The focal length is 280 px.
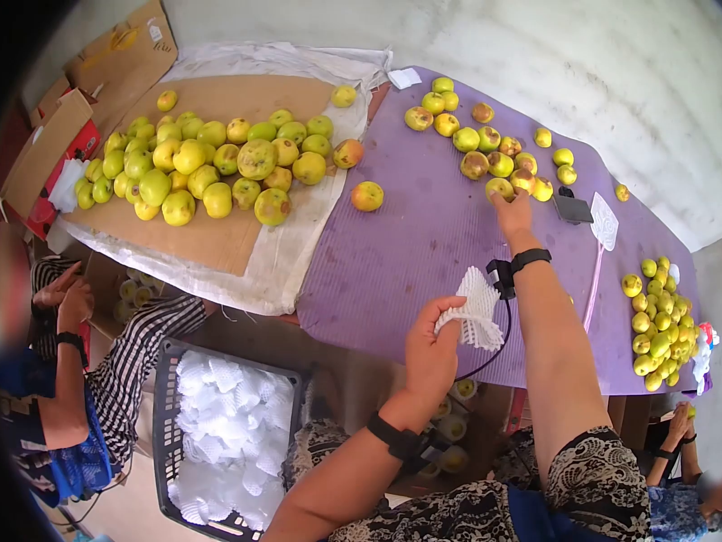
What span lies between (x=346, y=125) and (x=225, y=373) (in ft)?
2.03

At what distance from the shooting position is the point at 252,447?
1.805 feet

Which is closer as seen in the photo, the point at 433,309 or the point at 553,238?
the point at 433,309

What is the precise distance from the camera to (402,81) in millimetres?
650

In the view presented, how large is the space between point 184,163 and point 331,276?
13.54 inches

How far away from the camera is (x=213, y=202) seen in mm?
431

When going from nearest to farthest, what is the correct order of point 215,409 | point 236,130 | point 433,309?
point 433,309 < point 236,130 < point 215,409

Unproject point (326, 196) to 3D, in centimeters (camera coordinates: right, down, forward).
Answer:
(-6.8, -14.0, 50.9)

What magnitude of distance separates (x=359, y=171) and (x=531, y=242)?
350 millimetres

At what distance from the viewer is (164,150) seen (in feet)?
1.27

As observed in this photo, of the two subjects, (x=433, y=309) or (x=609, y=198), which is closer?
(x=433, y=309)

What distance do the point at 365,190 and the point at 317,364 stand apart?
54.6cm

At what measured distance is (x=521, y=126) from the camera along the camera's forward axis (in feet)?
2.20

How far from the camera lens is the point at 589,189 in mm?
598

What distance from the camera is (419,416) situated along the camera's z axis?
0.887 ft

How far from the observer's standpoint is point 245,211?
0.47 metres

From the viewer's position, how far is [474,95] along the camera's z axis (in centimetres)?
69.2

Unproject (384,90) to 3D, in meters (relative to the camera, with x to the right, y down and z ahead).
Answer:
(0.048, -0.500, 0.651)

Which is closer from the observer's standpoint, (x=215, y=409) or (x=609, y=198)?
(x=215, y=409)

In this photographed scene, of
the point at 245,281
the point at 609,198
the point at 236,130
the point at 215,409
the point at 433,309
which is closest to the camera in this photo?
the point at 433,309

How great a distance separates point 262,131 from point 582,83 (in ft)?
2.93

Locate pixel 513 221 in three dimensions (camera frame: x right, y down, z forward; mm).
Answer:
(256, -86, 415)

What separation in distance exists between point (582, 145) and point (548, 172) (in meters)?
0.31
